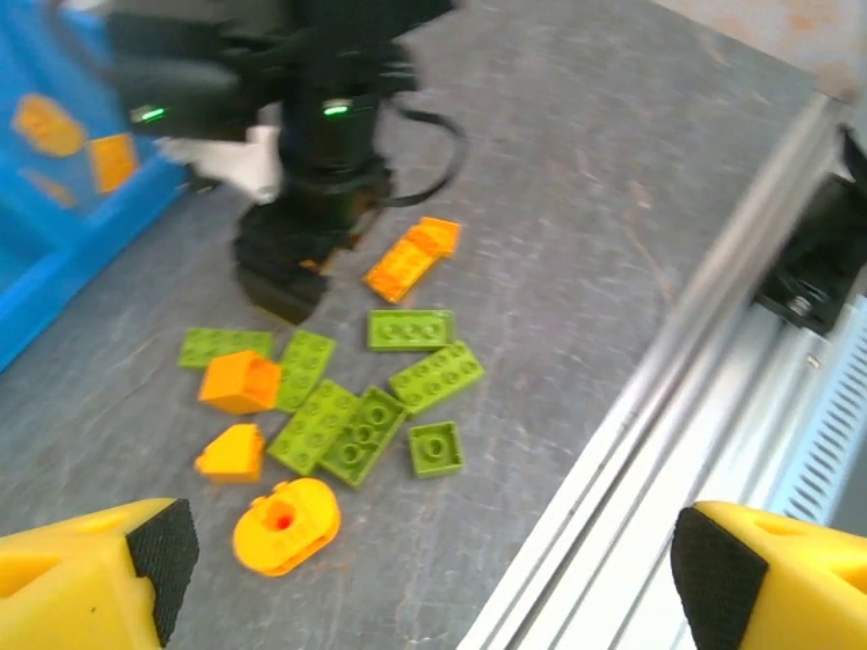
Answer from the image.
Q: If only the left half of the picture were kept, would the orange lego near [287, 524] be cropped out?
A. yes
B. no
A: B.
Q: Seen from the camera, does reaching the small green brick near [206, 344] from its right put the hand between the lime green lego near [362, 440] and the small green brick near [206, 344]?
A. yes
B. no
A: A.
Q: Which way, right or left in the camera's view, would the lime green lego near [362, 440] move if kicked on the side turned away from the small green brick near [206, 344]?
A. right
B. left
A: B.
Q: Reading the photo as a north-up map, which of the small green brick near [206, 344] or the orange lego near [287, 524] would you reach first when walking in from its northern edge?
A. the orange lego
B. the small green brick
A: B.
